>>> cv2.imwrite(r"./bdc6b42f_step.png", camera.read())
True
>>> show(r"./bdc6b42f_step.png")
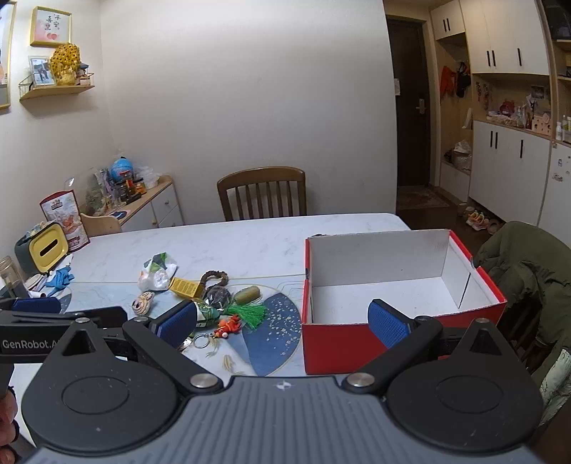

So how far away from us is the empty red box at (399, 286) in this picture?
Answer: 1.6 ft
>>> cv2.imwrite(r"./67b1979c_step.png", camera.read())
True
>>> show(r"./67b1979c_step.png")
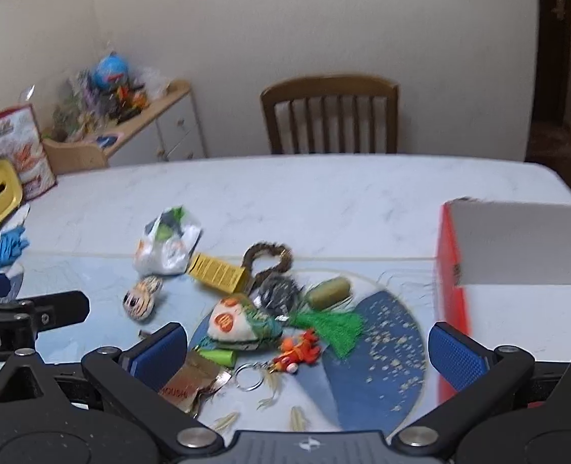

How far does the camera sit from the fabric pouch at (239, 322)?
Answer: 1.2 ft
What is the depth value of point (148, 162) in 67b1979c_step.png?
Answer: 3.5 ft
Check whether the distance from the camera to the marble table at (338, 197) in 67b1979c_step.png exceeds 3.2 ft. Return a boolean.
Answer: false
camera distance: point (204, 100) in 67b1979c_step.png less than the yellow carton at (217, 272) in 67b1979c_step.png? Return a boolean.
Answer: false
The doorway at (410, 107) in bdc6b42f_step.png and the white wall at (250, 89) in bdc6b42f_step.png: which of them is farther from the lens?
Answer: the doorway
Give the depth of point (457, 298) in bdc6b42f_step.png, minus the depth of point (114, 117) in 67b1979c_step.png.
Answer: -2.4 ft
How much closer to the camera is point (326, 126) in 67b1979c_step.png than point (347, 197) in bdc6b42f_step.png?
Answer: 0.7 ft
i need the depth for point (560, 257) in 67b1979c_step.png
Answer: 1.1 ft
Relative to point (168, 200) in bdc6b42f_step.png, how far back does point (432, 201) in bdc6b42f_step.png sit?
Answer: 4.2 ft
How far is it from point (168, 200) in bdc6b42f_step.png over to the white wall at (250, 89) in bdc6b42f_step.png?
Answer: 2.4 ft
